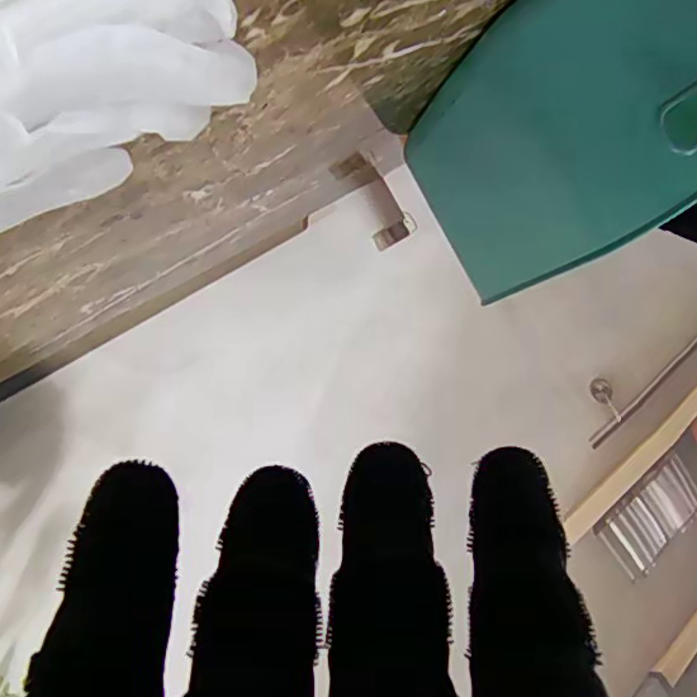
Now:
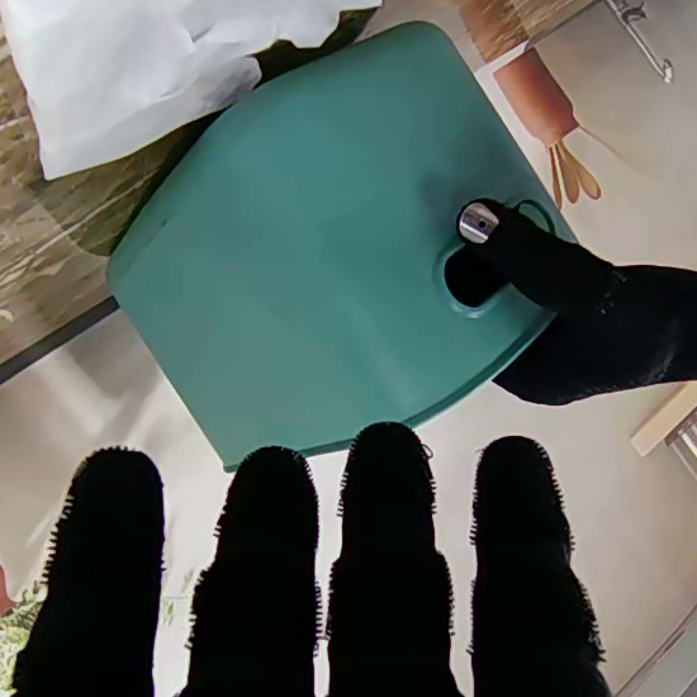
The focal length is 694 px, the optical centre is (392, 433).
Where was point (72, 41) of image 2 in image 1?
out of view
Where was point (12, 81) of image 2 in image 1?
out of view
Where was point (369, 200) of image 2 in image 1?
moved
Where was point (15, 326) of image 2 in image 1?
out of view
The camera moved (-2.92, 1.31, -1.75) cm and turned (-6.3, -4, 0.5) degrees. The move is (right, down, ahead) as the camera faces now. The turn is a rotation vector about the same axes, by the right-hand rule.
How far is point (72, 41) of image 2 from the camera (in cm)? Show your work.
Match in image 1: out of view, so can't triangulate
Depth ≈ 17.1 cm
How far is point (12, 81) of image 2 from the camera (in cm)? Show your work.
Match in image 1: out of view, so can't triangulate
Depth ≈ 18.2 cm
